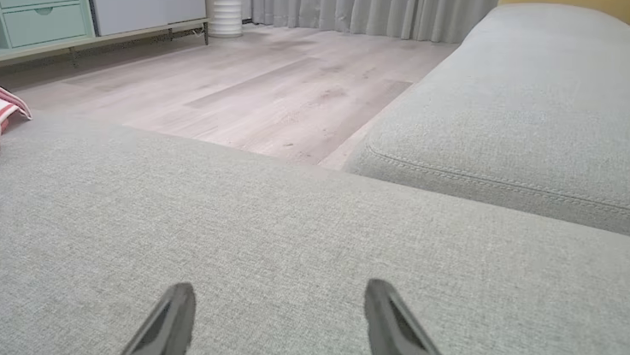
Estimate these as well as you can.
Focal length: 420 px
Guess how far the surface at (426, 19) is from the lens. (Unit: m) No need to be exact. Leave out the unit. 3.49
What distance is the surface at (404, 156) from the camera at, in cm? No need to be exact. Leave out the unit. 49
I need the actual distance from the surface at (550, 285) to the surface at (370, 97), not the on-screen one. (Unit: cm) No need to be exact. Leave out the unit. 183
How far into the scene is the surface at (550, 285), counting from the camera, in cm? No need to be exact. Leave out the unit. 21
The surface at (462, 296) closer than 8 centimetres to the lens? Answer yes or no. no
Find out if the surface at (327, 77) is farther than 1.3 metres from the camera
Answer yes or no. yes
